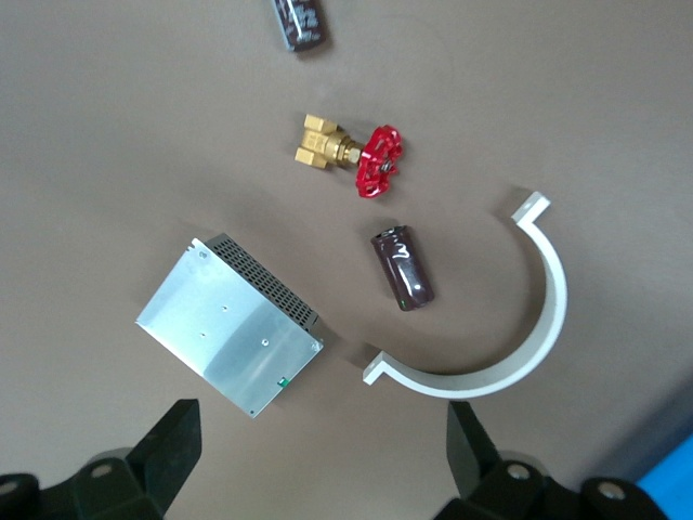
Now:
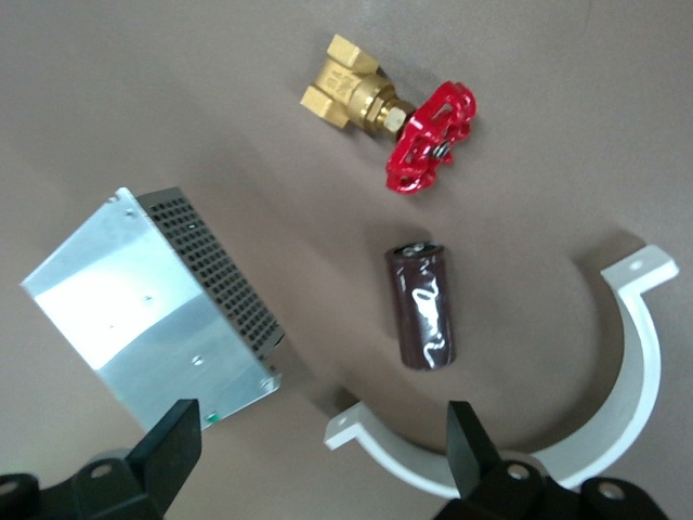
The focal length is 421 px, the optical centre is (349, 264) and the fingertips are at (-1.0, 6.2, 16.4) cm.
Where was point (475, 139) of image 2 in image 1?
[408, 153]
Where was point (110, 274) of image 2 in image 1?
[197, 299]
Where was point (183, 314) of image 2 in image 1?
[250, 313]
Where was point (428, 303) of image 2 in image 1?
[405, 263]
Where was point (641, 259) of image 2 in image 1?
[530, 201]
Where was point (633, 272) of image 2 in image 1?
[526, 210]
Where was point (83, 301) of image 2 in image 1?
[181, 323]
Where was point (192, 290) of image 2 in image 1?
[254, 296]
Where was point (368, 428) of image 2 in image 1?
[391, 364]
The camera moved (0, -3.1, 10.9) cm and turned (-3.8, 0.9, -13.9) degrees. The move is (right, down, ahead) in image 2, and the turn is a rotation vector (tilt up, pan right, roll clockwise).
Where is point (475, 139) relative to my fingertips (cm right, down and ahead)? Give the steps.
Match in image 1: (408, 153)
Lens distortion: small
With the camera's turn undone = (408, 153) rotated by (3.8, -0.9, 13.9) degrees = (431, 140)
Disparity in x = 431 − 475 = -44 px
Pixels from centre = 431 − 349 = 82 px
Depth = (focal length × move right − pixels from centre × move ahead) / disparity = (421 × 0 − 82 × 10.9) / (-44) = (0 − 893.8) / (-44) = -893.8 / (-44) = 20.3 cm
Right of the camera = (x − centre x) × depth / focal length = (475 − 349) × 20.3 / 421 = 6.1 cm
Down from the camera = (y − centre y) × depth / focal length = (139 − 264) × 20.3 / 421 = -6.0 cm
Offset = (right, down, depth) − fingertips = (6.1, -6.0, 20.3) − (-1.0, 6.2, 16.4) = (7.1, -12.2, 3.9) cm
Is that point where the fingertips would close? no
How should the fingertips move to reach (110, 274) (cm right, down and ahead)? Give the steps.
Match in image 1: (197, 299)
Lens distortion: small
With the camera's turn undone = (197, 299) rotated by (3.8, -0.9, 13.9) degrees = (189, 233)
Disparity in x = 189 − 110 = 79 px
Pixels from centre = 189 − 349 = -160 px
Depth = (focal length × move right − pixels from centre × move ahead) / disparity = (421 × 0 − (-160) × 10.9) / 79 = (0 − (-1744)) / 79 = 1744 / 79 = 22.1 cm
Right of the camera = (x − centre x) × depth / focal length = (110 − 349) × 22.1 / 421 = -12.5 cm
Down from the camera = (y − centre y) × depth / focal length = (274 − 264) × 22.1 / 421 = 0.5 cm
Offset = (right, down, depth) − fingertips = (-12.5, 0.5, 22.1) − (-1.0, 6.2, 16.4) = (-11.5, -5.7, 5.7) cm
Is that point where the fingertips would close? no
